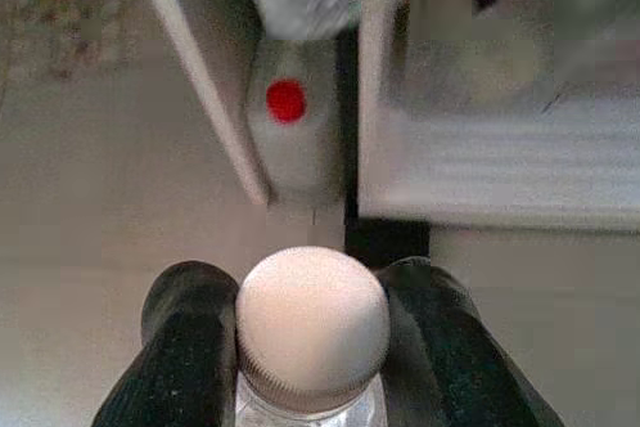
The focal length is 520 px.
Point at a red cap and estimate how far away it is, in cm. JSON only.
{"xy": [284, 95], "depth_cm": 51.0}
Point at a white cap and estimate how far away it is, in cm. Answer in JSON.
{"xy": [312, 308], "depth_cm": 8.7}
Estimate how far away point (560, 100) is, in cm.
59.9
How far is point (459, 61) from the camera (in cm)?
54.5
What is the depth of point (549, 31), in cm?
49.7
